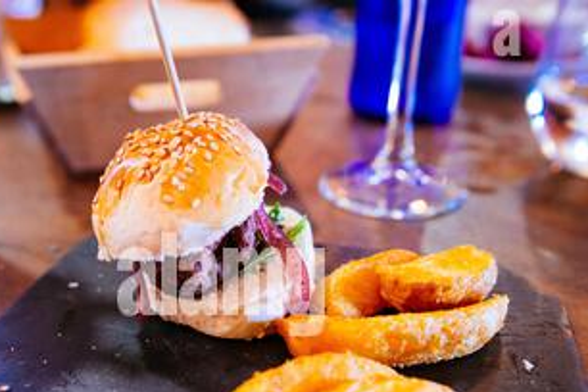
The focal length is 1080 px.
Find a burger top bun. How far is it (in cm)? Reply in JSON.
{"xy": [179, 187], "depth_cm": 36.8}
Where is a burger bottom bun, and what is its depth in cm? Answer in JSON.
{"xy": [239, 294], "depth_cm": 38.6}
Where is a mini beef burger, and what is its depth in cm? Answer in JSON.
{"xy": [204, 227], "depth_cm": 37.3}
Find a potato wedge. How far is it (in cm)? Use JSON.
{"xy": [398, 333], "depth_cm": 36.5}
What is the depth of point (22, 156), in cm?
59.0
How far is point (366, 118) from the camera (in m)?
0.644
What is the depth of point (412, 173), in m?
0.544
